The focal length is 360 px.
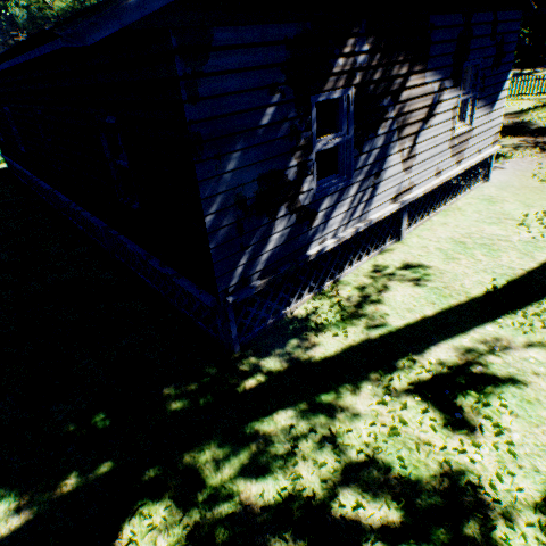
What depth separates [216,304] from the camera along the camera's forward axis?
538cm

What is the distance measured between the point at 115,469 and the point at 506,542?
13.3ft

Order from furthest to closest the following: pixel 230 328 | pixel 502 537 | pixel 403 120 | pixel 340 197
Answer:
pixel 403 120
pixel 340 197
pixel 230 328
pixel 502 537

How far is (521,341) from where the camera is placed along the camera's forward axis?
5671 mm

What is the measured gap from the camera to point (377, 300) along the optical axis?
676cm

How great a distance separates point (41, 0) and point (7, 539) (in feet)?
283

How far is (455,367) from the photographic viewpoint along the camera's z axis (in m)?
5.35

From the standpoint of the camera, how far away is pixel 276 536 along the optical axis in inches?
148

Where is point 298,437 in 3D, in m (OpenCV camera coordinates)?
(0.30, 1.97, 4.62)

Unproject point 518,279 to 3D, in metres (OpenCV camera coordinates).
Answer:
(4.50, 0.08, 6.98)

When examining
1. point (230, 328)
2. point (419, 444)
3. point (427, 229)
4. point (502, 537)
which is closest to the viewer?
point (502, 537)

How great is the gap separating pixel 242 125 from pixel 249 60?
760 millimetres

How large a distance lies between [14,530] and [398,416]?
174 inches

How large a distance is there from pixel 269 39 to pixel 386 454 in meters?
5.12

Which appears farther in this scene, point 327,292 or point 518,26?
point 518,26

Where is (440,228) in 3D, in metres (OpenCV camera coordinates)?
(4.05, -1.13, 8.98)

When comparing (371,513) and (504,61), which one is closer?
(371,513)

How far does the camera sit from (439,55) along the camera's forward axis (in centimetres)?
710

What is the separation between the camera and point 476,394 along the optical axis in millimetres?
4966

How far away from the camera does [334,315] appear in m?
6.43

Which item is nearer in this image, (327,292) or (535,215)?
(327,292)

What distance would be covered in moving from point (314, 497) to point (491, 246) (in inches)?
258

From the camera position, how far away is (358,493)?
4.05 m
